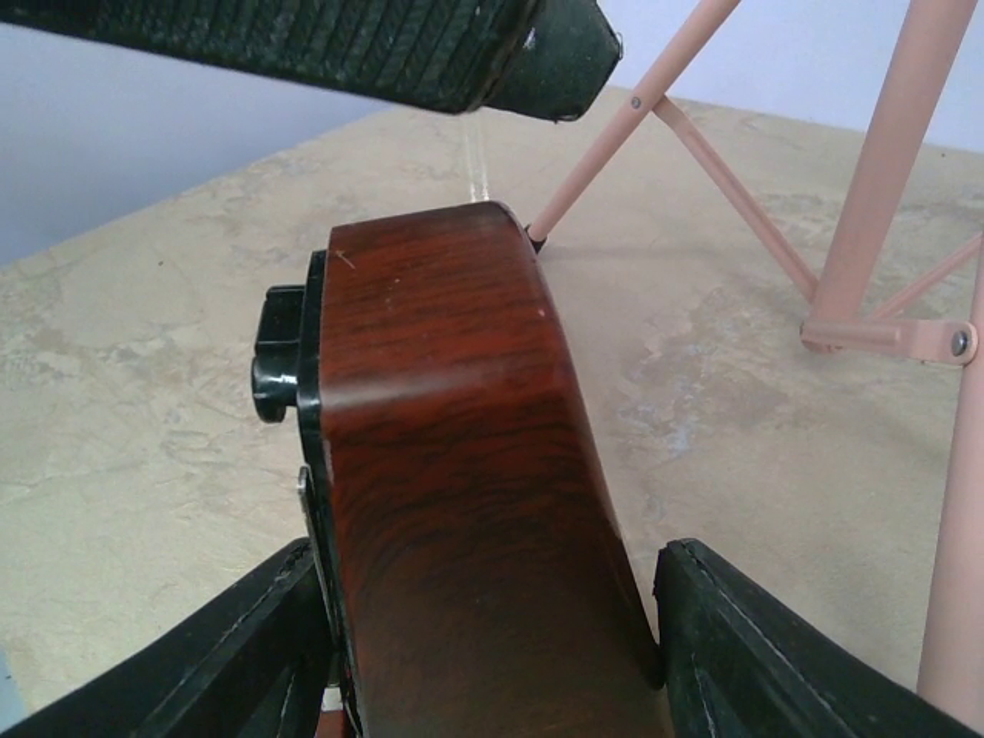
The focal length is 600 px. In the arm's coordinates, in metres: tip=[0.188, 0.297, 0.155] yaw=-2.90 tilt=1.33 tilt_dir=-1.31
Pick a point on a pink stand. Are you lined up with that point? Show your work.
Pink stand: pixel (950, 669)
Where the gripper would land if it went straight down: (496, 575)
Gap right in the image ≈ 0.110 m
Gap up in the image ≈ 0.016 m (measured parallel to the ground, though from here the point appears below the landing spot)
Image right, in the arm's axes = (cos(yaw), sin(yaw)) = (cos(-2.90), sin(-2.90)) = (-0.971, -0.239)
Image up, in the arm's axes = (-sin(yaw), cos(yaw)) = (0.239, -0.971)
Move = gap right × image right + gap up × image up = 0.110 × (-0.971, -0.239) + 0.016 × (0.239, -0.971) = (-0.103, -0.042) m
New position = tip + move = (0.188, 0.297) + (-0.103, -0.042) = (0.085, 0.255) m
Length of the move = √((-0.103)² + (-0.042)²) = 0.111 m
Lined up (within 0.02 m)? 0.111 ≥ 0.02, so no
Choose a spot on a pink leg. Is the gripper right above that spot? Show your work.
Pink leg: pixel (934, 26)
Where the gripper would land if it went straight down: (496, 575)
Gap right in the image ≈ 0.146 m
Gap up in the image ≈ 0.172 m
Image right, in the arm's axes = (cos(yaw), sin(yaw)) = (cos(-2.90), sin(-2.90)) = (-0.971, -0.239)
Image up, in the arm's axes = (-sin(yaw), cos(yaw)) = (0.239, -0.971)
Move = gap right × image right + gap up × image up = 0.146 × (-0.971, -0.239) + 0.172 × (0.239, -0.971) = (-0.101, -0.202) m
New position = tip + move = (0.188, 0.297) + (-0.101, -0.202) = (0.087, 0.095) m
Length of the move = √((-0.101)² + (-0.202)²) = 0.226 m
Lined up (within 0.02 m)? 0.226 ≥ 0.02, so no
